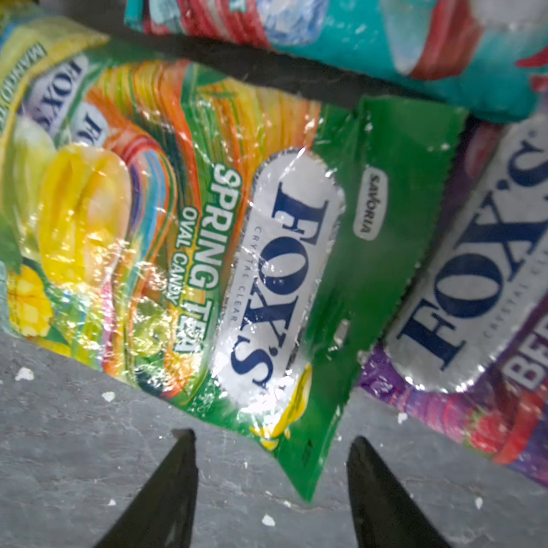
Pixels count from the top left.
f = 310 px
### What's the along-axis gap between the gripper tips and the snacks at (x=163, y=227)? [centimetres] Leave out the unit.
3.6

### Is the gripper pointing at the snacks at (x=163, y=227) tightly enough, meaning within 4 cm?
no

